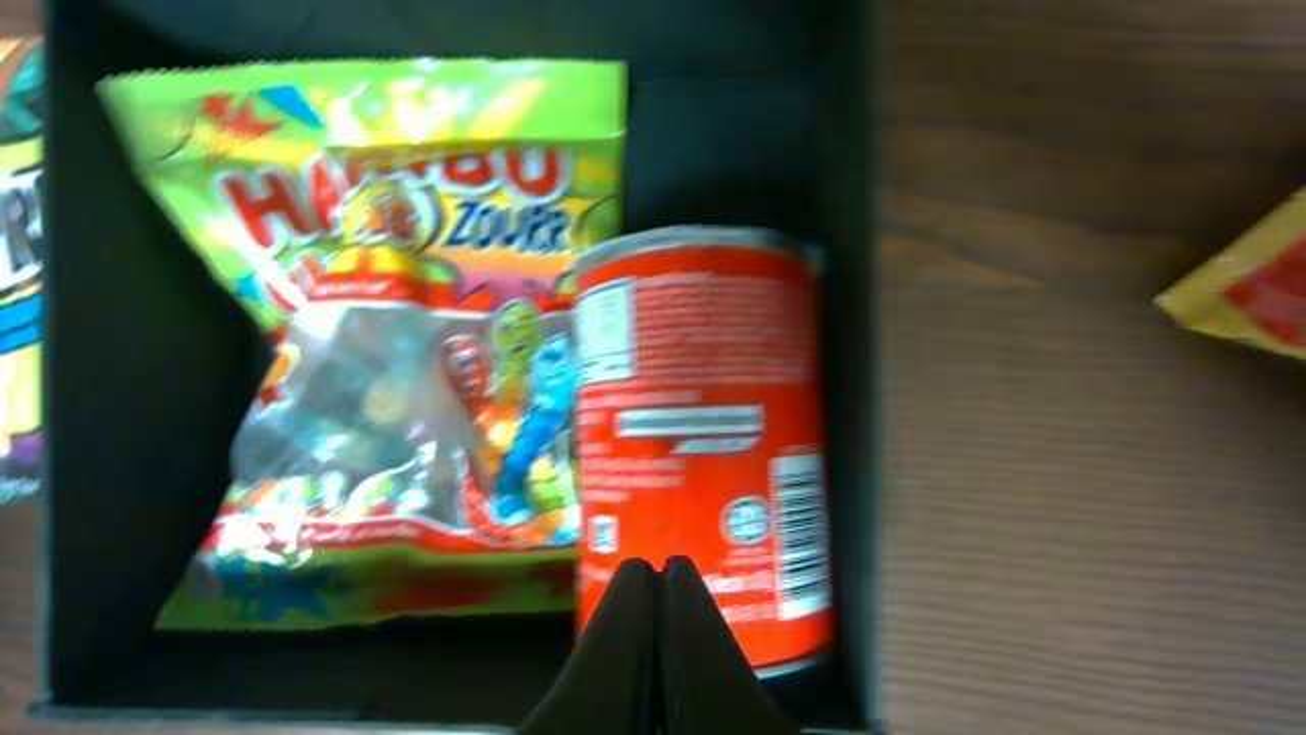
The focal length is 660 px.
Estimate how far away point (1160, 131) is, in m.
0.218
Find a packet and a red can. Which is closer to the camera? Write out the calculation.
Packet: pixel (382, 192), depth ≈ 18.8 cm
Red can: pixel (696, 307), depth ≈ 16.0 cm
Comparison: 16.0 < 18.8
Closer: red can
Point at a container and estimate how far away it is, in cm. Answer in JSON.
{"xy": [749, 94], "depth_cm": 22.0}
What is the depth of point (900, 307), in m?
0.222
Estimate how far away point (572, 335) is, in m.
0.203
